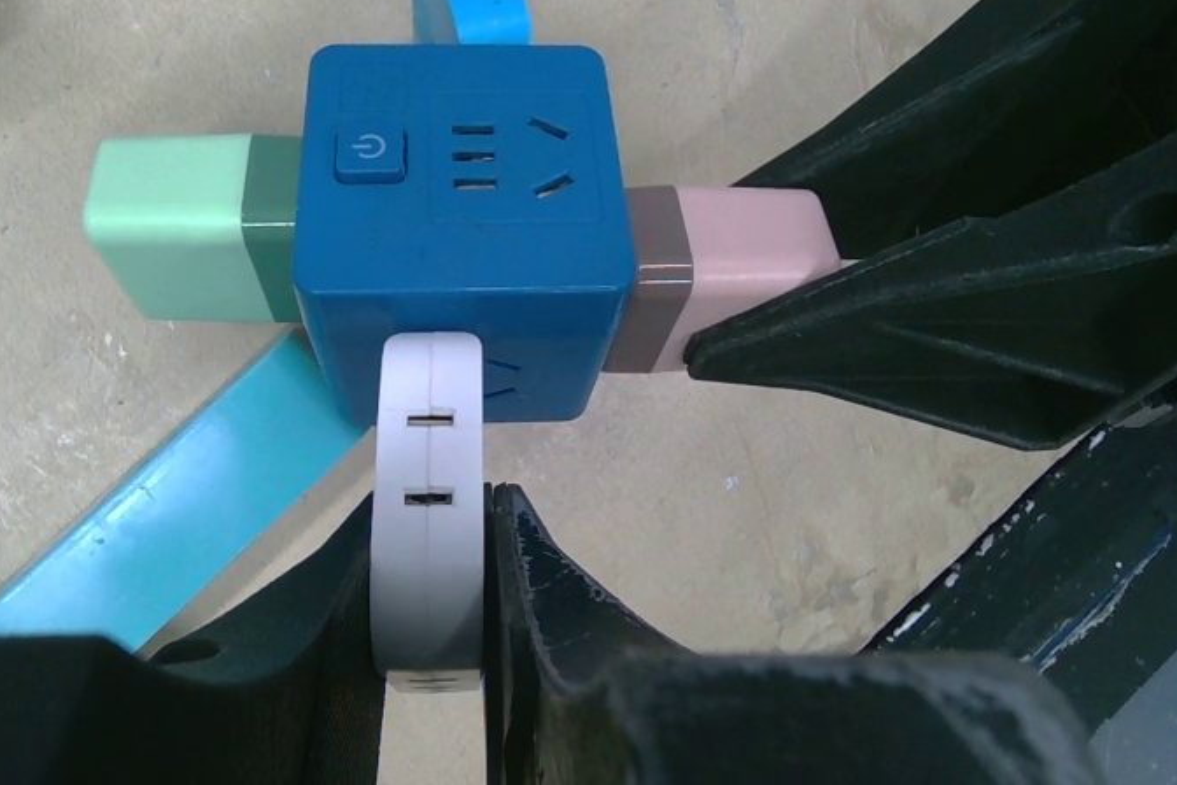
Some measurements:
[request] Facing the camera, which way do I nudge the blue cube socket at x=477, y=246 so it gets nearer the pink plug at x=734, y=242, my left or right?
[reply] left
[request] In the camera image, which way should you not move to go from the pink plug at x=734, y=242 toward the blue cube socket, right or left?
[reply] right
